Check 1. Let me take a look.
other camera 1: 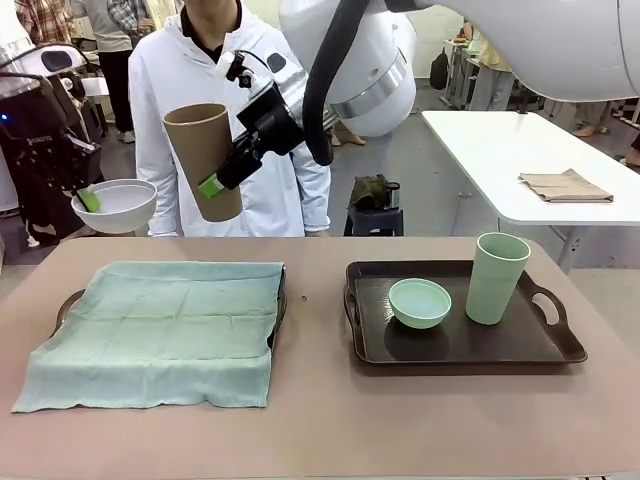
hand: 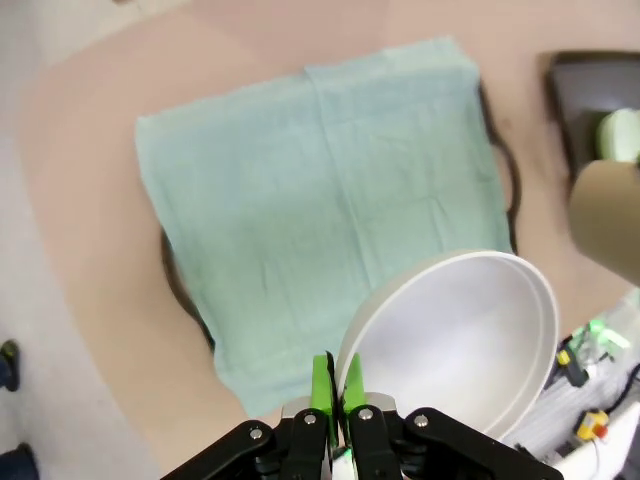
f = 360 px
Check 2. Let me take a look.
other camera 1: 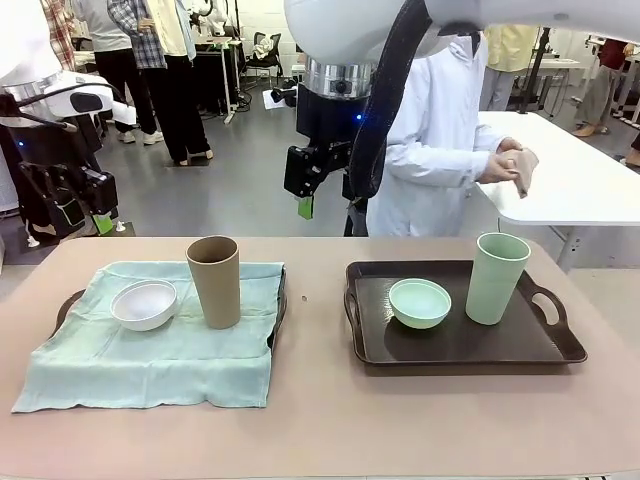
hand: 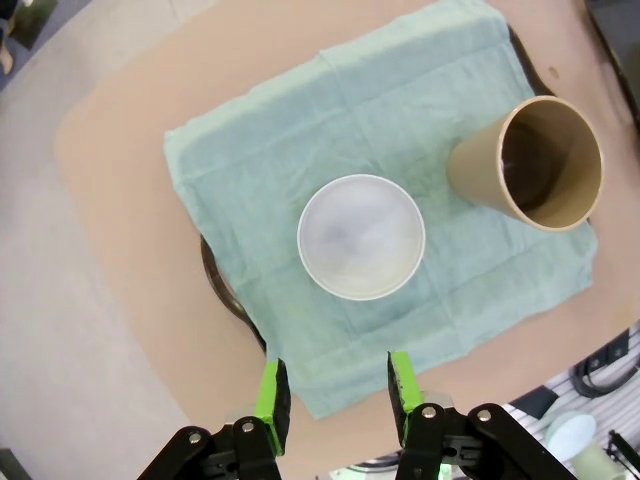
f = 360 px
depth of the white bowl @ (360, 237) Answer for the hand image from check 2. Roughly 0.355 m
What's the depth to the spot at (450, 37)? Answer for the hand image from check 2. Roughly 0.321 m
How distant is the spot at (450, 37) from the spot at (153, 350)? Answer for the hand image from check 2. Roughly 0.495 m
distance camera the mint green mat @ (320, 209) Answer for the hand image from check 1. Roughly 0.387 m
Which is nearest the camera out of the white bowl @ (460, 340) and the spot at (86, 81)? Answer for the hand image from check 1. The white bowl @ (460, 340)
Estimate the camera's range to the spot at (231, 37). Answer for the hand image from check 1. Roughly 0.343 m
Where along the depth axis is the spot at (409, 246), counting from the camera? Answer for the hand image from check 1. Roughly 0.431 m
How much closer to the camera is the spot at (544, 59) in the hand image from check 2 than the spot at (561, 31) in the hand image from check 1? 0.106 m
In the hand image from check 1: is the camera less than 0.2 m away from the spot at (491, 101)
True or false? False
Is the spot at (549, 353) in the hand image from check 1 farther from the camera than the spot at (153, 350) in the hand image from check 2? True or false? False
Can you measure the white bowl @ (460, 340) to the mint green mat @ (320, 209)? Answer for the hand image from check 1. Roughly 0.243 m
